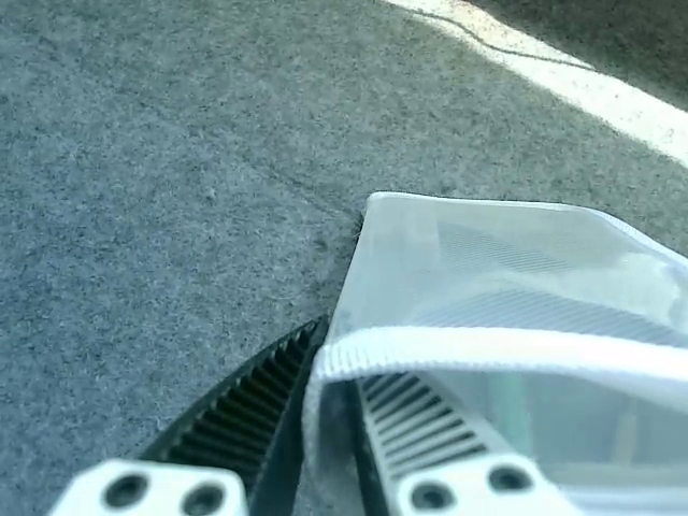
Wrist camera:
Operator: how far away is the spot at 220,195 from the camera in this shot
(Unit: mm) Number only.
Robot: 294
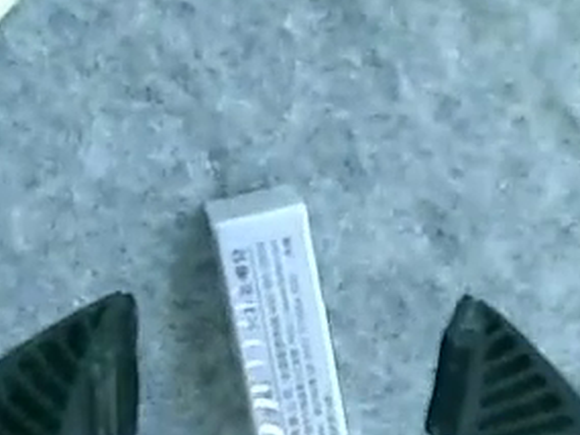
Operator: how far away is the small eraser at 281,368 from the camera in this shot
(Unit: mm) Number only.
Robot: 154
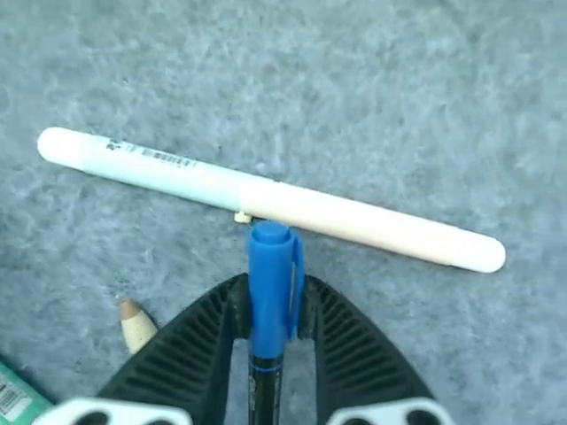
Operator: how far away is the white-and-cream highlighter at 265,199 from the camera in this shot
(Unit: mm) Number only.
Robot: 117
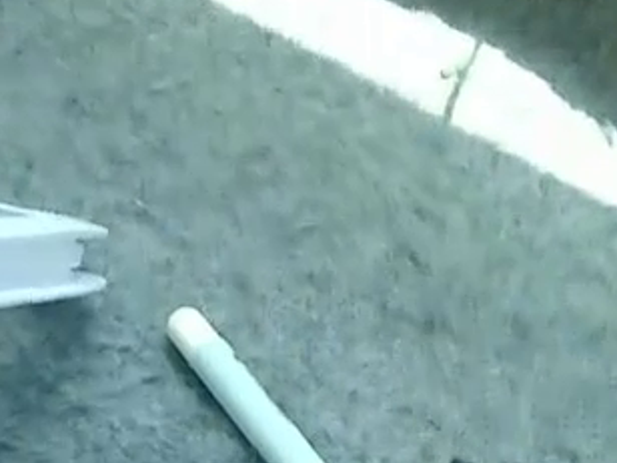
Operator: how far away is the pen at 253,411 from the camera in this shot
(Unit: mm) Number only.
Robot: 242
